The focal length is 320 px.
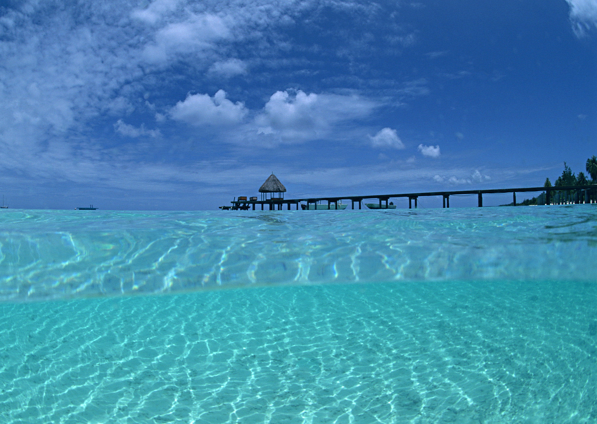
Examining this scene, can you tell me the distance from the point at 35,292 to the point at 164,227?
10.8 feet

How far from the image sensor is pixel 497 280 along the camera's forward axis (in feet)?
36.6

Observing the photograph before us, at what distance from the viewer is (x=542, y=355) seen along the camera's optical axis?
7129mm

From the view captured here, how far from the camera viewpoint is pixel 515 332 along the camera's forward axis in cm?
847

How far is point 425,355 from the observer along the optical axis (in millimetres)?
6695

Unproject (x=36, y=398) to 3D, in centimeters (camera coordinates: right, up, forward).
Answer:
(-393, -281, 487)

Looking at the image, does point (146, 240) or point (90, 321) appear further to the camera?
point (90, 321)

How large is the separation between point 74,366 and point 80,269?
2061 millimetres

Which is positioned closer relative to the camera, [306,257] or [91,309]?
[306,257]

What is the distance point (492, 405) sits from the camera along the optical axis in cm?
497

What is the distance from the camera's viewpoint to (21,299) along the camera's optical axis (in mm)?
8102

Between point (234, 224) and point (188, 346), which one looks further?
point (234, 224)

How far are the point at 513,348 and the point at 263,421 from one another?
5947mm

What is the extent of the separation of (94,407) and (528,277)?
12.2 m

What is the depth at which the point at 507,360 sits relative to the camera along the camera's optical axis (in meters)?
6.58

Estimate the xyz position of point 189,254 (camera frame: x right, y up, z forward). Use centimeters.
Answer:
(-240, -94, 711)

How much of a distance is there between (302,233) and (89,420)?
5.31m

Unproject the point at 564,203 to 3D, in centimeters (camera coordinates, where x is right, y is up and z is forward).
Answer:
(1867, 62, 2269)

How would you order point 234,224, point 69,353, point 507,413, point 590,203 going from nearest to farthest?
point 507,413 → point 69,353 → point 234,224 → point 590,203

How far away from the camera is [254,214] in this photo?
11.9m

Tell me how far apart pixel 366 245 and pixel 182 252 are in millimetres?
4195

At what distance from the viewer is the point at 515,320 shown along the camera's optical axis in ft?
32.4

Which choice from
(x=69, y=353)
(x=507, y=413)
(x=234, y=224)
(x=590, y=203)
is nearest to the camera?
(x=507, y=413)
